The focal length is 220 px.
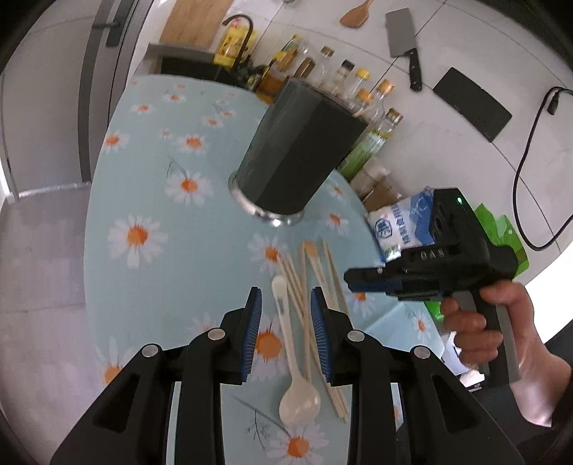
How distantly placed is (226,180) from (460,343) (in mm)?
340

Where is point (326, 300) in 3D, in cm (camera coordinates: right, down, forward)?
(4.5, 7.2, 25.0)

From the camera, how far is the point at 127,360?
0.12 m

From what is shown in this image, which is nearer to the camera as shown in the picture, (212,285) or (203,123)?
(212,285)

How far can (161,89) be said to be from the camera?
1.228ft

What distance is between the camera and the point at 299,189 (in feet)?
0.84

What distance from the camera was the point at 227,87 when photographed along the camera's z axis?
560mm

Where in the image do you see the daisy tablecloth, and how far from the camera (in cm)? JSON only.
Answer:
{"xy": [150, 200], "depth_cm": 20.9}

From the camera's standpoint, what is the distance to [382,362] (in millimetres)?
62

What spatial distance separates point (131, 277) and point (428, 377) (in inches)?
8.28

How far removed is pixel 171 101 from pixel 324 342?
1.671ft

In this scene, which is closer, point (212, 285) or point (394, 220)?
point (212, 285)

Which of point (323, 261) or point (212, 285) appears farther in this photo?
point (323, 261)

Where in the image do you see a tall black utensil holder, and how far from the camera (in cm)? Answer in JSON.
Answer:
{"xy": [297, 150], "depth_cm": 21.3}

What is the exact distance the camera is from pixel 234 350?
73 mm

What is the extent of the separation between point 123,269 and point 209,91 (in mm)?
542

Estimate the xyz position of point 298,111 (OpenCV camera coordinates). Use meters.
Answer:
(0.010, -0.124, 0.187)

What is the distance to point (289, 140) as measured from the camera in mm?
208

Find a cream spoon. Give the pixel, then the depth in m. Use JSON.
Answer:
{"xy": [293, 361], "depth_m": 0.184}

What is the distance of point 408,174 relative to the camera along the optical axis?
0.42 meters

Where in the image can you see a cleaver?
(403, 43)
